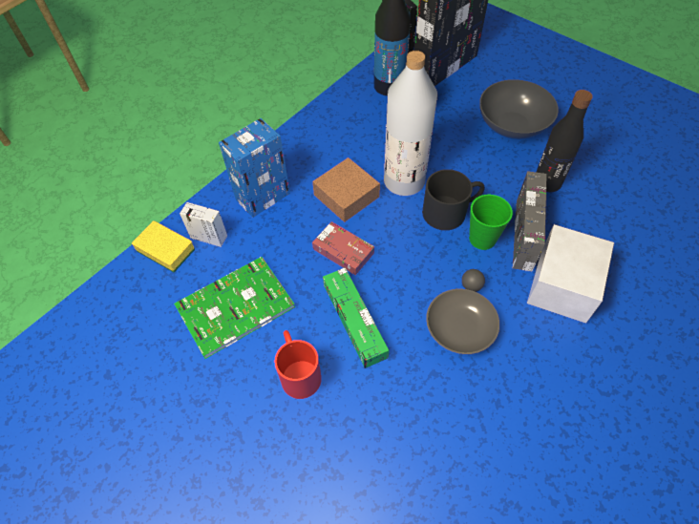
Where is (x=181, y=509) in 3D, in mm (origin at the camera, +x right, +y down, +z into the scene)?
(-255, 376, 864)

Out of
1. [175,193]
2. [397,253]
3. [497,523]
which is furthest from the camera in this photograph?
[175,193]

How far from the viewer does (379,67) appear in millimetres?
1290

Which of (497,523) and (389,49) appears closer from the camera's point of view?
(497,523)

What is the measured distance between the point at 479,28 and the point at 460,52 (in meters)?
0.071

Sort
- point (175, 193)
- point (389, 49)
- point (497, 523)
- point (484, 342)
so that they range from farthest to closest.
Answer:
point (175, 193), point (389, 49), point (484, 342), point (497, 523)

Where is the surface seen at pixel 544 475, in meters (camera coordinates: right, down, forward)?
(0.302, 0.331, 0.879)

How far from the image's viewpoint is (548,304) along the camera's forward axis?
1018mm

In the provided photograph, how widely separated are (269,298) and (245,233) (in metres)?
0.169

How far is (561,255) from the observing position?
998 mm

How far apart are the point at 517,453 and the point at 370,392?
250mm

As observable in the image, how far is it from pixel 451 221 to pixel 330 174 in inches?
10.36

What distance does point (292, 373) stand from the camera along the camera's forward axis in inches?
38.31

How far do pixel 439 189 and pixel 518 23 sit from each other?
2.092 ft

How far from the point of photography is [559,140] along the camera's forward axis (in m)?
1.069

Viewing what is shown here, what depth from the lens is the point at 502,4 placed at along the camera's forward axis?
2607 mm

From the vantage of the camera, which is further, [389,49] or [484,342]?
[389,49]

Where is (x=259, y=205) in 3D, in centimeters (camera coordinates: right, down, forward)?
(-18.3, -11.4, 114.7)

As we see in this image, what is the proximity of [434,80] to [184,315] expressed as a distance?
795 mm

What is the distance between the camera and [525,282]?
106.6 cm

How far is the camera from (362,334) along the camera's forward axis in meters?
0.975

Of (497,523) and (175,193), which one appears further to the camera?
(175,193)

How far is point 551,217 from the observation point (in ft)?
3.761
